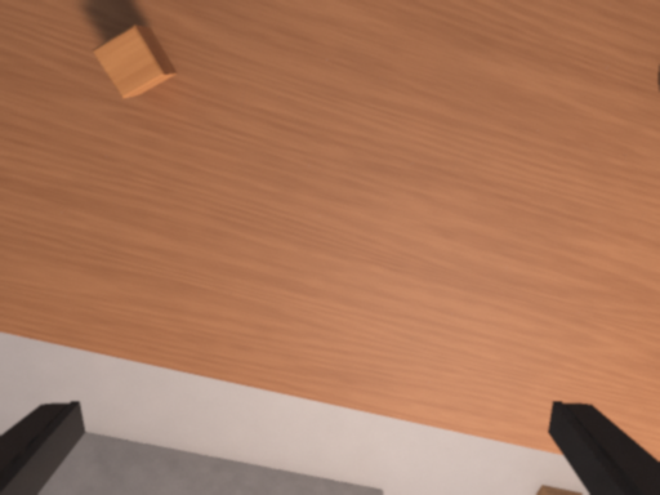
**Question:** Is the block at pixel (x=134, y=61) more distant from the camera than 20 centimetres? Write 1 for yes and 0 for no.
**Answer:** 1

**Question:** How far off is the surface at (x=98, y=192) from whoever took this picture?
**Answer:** about 33.0 centimetres

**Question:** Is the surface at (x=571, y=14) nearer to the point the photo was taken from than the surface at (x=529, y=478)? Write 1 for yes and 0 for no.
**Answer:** 1

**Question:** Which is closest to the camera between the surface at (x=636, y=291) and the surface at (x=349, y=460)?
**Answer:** the surface at (x=636, y=291)

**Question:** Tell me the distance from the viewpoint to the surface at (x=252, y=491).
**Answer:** about 117.3 centimetres

